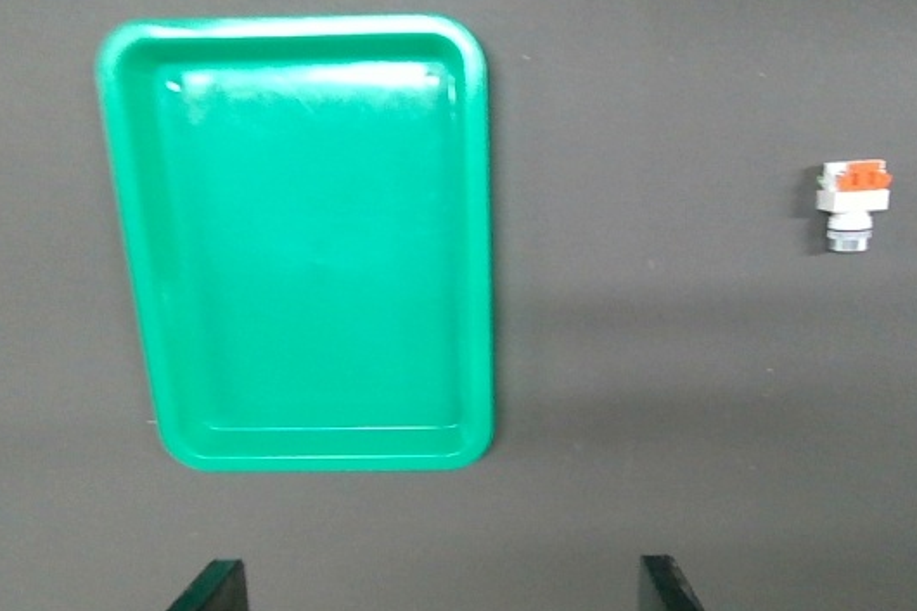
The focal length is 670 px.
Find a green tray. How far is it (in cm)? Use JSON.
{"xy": [300, 158], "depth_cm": 49.3}
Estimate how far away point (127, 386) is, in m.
0.549
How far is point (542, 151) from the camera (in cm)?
49.0
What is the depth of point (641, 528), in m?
0.580
